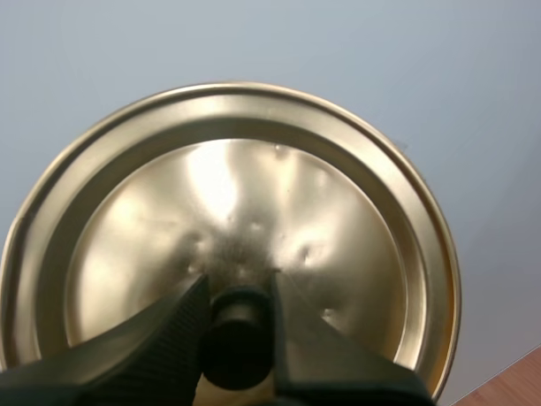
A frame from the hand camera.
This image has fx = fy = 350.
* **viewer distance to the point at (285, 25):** 29.2 cm.
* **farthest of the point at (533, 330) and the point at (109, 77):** The point at (533, 330).
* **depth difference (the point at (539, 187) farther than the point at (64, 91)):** 14.1 cm.
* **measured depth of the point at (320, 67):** 30.9 cm.
